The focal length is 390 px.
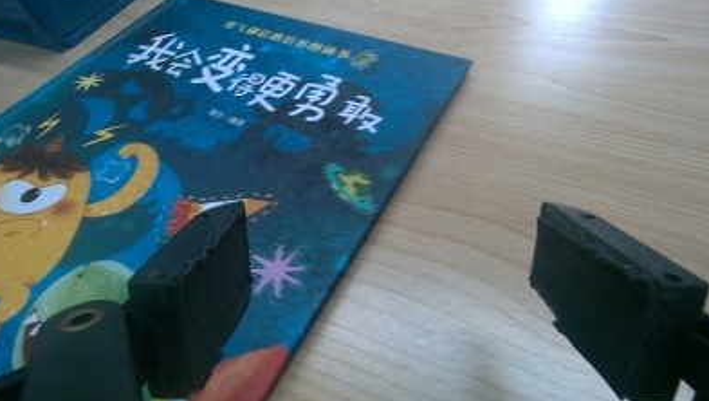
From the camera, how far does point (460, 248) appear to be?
0.498ft

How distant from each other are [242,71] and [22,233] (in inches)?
4.97

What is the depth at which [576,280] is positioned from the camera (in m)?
0.076

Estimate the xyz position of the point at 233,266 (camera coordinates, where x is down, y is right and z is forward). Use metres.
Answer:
(0.013, -0.025, 0.080)

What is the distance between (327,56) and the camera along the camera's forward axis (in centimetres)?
21.6

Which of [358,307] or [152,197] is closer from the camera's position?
[358,307]

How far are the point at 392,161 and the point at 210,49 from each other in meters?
0.140

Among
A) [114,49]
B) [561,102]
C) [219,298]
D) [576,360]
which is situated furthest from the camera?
[114,49]

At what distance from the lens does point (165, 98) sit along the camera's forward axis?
0.681 feet

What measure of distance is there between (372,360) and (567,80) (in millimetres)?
171

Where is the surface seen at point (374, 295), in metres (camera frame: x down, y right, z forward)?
(0.035, 0.007, 0.143)

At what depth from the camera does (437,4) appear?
256 mm

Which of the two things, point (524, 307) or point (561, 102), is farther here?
point (561, 102)

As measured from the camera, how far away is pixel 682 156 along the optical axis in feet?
0.549

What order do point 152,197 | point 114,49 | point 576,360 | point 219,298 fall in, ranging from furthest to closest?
point 114,49
point 152,197
point 576,360
point 219,298

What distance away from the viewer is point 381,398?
0.123 metres

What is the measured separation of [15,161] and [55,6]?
125 millimetres

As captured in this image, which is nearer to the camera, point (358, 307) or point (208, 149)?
point (358, 307)

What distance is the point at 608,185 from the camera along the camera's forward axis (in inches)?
6.39

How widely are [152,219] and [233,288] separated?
100 millimetres

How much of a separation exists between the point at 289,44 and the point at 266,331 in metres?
0.165

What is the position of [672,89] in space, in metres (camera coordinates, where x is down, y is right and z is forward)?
(-0.055, 0.156, 0.191)

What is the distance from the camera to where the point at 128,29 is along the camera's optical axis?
255 mm
